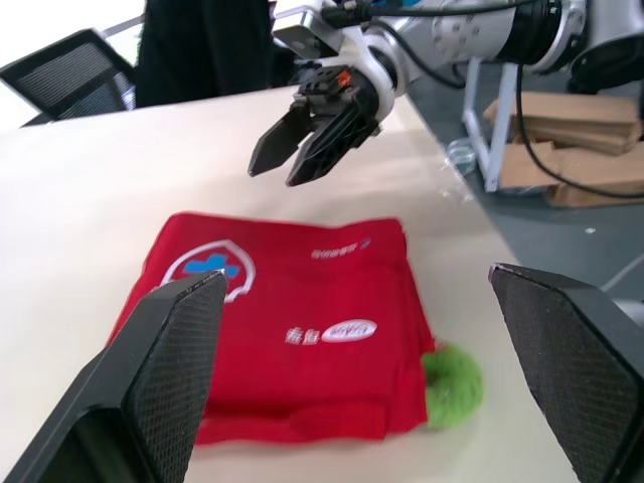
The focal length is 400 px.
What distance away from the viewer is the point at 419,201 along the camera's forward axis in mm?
375

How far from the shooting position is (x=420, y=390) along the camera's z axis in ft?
0.647

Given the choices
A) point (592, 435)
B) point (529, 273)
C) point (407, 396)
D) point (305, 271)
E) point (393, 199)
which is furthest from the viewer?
point (393, 199)

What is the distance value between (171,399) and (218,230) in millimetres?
233

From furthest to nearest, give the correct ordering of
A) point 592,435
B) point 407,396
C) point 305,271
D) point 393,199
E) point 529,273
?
1. point 393,199
2. point 305,271
3. point 407,396
4. point 529,273
5. point 592,435

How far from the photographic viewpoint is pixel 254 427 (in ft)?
0.679

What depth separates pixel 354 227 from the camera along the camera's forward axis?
29.6 cm

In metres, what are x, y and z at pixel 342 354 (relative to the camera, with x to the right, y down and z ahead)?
(0.011, 0.060, 0.211)

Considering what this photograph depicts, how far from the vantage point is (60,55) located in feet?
2.951

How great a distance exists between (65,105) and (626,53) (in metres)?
0.990

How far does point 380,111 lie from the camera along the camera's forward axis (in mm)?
305

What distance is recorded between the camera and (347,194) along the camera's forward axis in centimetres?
39.2

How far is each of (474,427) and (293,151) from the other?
238mm

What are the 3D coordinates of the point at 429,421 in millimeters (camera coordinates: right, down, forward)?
(56, 94, 206)

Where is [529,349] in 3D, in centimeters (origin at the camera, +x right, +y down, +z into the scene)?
(4.5, 2.3, 8.5)

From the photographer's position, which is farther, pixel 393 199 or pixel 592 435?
pixel 393 199

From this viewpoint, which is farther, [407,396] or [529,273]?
[407,396]

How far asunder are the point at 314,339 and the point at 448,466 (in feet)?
0.311

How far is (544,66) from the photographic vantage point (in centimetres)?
32.0

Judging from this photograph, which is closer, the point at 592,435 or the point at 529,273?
the point at 592,435

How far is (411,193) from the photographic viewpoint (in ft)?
1.266

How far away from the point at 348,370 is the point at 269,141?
0.189 m

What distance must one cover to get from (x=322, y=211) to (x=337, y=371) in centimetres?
19.6
